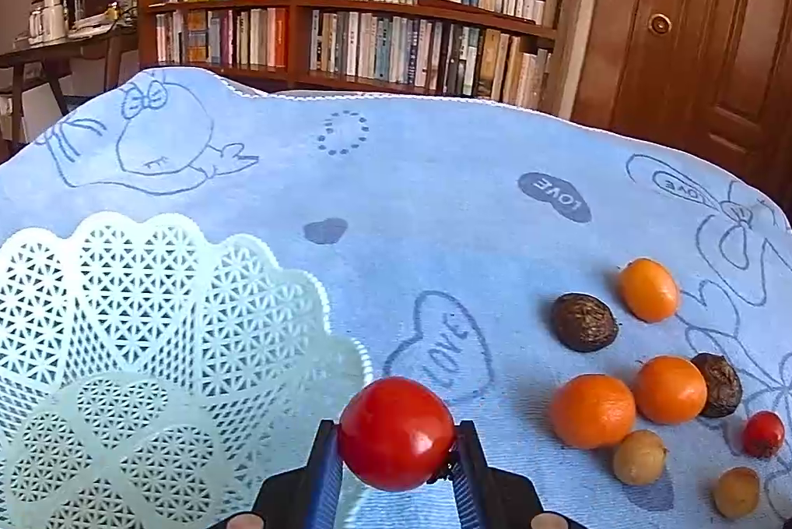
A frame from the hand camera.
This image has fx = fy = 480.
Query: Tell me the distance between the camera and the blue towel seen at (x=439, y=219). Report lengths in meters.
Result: Roughly 0.351 m.
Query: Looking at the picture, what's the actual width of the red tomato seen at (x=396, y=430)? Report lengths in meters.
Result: It's about 0.028 m across.
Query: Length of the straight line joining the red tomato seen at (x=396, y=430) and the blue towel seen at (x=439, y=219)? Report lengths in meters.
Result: approx 0.259 m
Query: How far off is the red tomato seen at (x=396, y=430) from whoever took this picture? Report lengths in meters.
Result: Around 0.114 m.
